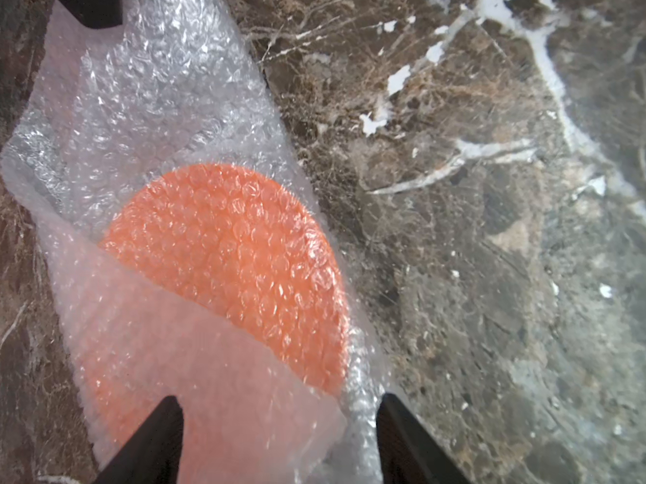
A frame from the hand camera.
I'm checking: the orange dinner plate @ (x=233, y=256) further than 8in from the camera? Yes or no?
no
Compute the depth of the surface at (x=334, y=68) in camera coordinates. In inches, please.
7.1in
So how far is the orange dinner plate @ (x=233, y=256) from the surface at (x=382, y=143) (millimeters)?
92mm
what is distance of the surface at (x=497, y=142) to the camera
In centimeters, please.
16.1cm
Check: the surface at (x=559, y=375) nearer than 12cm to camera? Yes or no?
no
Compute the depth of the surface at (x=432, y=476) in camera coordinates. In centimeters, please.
7.1cm
